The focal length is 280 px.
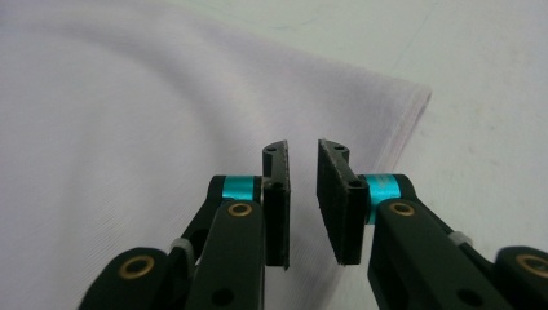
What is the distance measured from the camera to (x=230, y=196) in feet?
0.27

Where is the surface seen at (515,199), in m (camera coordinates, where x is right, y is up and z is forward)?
(0.110, -0.021, 0.127)

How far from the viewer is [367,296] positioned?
0.11 meters

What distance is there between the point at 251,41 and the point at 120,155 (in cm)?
11.5

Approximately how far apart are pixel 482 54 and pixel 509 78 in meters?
0.02

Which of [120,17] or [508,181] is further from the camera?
[120,17]

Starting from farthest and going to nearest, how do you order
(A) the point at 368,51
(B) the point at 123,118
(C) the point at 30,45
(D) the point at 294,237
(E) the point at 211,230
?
(C) the point at 30,45
(A) the point at 368,51
(B) the point at 123,118
(D) the point at 294,237
(E) the point at 211,230

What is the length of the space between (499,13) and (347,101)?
148 mm

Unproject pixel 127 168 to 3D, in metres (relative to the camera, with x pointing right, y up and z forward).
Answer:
(-0.076, -0.007, 0.146)

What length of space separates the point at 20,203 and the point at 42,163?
0.076 ft

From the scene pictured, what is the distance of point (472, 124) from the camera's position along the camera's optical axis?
151 millimetres

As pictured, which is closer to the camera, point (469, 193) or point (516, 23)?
point (469, 193)

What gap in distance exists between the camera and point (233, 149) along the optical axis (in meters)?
0.15

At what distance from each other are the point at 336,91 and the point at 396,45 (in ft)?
0.20

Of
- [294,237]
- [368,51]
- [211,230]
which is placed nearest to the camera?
[211,230]

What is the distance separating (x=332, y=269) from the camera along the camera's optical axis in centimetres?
11.4

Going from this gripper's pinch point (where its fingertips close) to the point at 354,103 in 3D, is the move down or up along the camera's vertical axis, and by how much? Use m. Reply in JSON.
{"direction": "up", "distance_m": 0.036}

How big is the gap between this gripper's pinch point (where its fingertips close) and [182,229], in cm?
5.8

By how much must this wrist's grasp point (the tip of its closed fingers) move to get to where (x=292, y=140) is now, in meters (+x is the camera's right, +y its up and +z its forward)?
(0.001, 0.014, 0.036)

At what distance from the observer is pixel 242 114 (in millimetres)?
162

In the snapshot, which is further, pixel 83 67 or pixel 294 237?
pixel 83 67

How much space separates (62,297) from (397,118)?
0.18 meters

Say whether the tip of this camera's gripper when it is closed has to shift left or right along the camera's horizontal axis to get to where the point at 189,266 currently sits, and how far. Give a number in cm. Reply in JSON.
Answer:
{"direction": "left", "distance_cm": 2.8}

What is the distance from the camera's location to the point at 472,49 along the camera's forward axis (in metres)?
0.18

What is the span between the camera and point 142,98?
0.568 ft

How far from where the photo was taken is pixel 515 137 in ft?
0.48

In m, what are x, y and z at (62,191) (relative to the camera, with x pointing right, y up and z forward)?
(-0.106, -0.019, 0.140)
